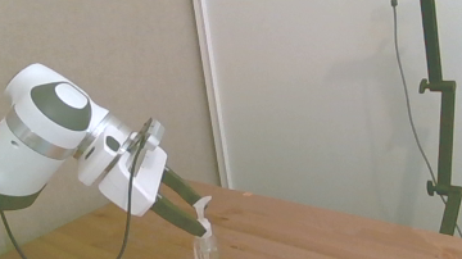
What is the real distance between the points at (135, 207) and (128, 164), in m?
0.073
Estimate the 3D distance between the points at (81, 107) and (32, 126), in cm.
6.7
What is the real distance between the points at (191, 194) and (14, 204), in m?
0.281
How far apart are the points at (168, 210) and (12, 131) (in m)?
0.243
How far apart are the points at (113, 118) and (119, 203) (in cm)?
13.5
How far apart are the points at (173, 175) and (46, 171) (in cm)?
22.9
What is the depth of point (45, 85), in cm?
65.9
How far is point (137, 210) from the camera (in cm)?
70.5
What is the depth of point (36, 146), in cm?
63.8
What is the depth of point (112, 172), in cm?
69.7
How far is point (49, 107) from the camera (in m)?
0.635
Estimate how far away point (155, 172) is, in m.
0.784
